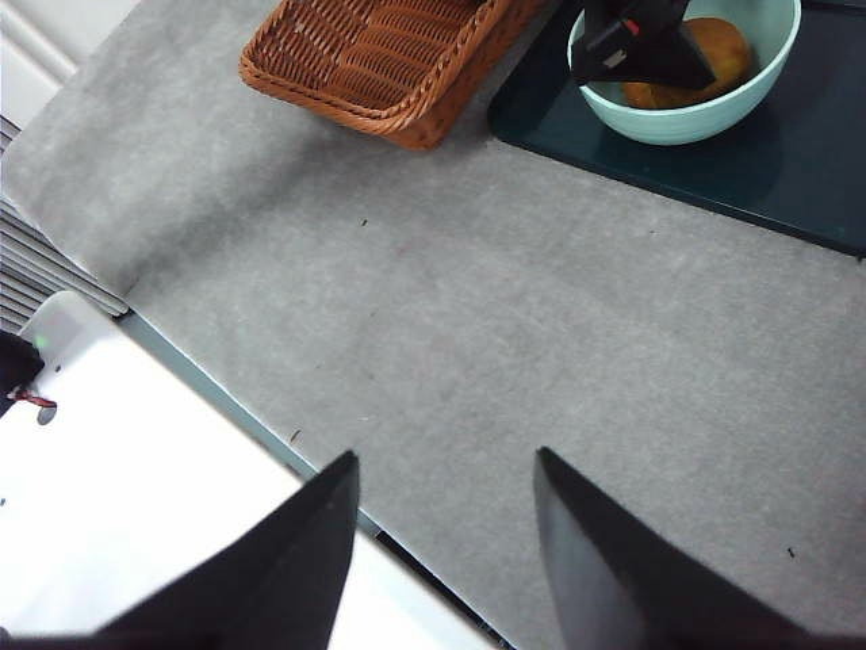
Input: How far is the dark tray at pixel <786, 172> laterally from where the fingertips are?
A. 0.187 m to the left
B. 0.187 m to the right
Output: B.
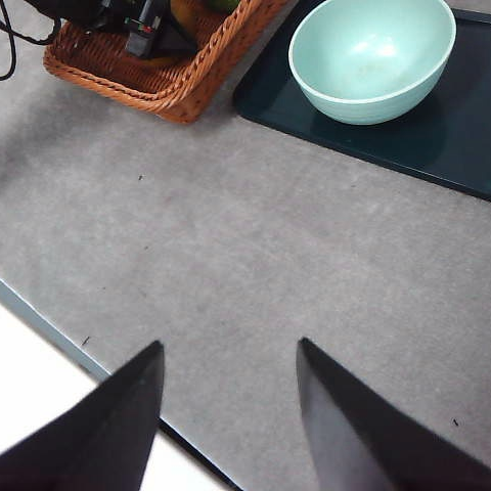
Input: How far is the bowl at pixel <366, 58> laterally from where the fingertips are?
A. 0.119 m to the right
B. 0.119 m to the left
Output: A.
